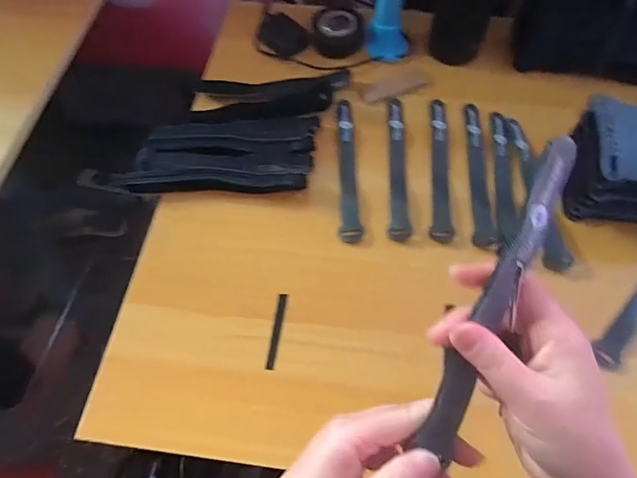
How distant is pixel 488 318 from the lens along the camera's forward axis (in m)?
0.23

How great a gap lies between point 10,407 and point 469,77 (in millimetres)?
904

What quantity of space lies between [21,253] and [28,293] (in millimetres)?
73

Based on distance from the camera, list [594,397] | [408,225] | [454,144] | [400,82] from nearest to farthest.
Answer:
[594,397] < [408,225] < [454,144] < [400,82]

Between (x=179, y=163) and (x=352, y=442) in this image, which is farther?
(x=179, y=163)

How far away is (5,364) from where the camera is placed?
72.9 cm

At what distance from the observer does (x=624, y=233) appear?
442 millimetres

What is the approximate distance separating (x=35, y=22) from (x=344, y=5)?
24.63 inches

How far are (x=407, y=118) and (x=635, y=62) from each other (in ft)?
1.02

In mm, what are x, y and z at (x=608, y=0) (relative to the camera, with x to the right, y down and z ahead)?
(362, -297, 514)

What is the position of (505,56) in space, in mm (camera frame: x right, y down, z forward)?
(267, -261, 594)

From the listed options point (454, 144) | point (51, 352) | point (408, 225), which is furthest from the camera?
point (51, 352)

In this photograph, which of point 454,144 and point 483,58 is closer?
point 454,144

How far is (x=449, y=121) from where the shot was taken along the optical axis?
0.53 meters

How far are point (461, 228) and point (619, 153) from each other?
0.506 feet

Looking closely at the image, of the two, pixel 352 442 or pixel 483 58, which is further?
pixel 483 58

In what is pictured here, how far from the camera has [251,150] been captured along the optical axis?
488mm

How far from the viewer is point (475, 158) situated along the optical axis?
49.6 centimetres

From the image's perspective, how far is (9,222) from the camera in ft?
2.42

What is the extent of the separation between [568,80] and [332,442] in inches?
21.45

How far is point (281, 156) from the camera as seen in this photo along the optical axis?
48.2 cm

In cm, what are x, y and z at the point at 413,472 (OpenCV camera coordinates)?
(5.0, 12.3, 22.3)

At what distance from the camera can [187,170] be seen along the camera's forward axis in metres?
0.47
